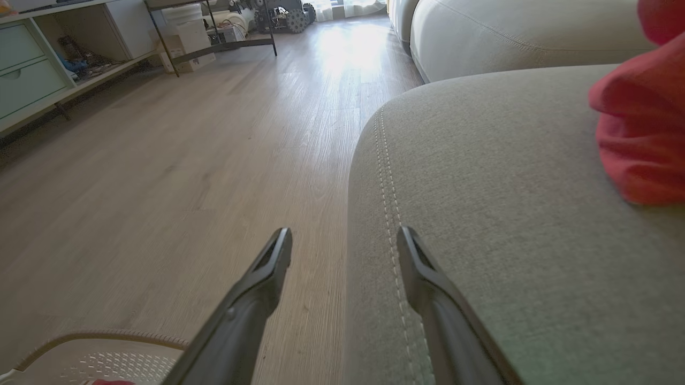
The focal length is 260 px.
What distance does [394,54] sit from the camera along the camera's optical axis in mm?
1637

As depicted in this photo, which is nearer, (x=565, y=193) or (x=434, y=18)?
(x=565, y=193)

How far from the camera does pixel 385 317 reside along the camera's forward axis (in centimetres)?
12.9

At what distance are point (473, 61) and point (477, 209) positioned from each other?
56.6cm

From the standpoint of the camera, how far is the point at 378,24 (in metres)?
2.46

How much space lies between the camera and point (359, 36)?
2144mm

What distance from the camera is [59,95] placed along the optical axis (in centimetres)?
126.2

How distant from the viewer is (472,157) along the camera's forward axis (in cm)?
17.1

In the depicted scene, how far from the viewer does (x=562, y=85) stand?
8.32 inches

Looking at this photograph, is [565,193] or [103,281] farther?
[103,281]

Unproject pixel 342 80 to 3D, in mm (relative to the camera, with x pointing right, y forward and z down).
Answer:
(4, 1373, -578)

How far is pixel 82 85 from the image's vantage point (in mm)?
1360

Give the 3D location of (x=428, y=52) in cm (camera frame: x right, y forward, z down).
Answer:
(30.7, 92.6, -49.1)

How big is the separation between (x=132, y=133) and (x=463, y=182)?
1470 mm

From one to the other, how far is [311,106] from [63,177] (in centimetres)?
98.6

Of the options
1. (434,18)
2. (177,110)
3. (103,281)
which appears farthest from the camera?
(177,110)

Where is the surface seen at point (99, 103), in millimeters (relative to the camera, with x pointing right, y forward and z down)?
(-1523, 1622, -557)

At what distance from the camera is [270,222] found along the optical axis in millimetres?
648

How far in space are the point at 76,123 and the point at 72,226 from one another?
1.07 m

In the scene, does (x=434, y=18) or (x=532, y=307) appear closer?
(x=532, y=307)

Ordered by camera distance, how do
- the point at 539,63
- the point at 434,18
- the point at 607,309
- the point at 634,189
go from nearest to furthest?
the point at 607,309 → the point at 634,189 → the point at 539,63 → the point at 434,18

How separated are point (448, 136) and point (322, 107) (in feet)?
3.34

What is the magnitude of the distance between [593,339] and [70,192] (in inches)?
50.28
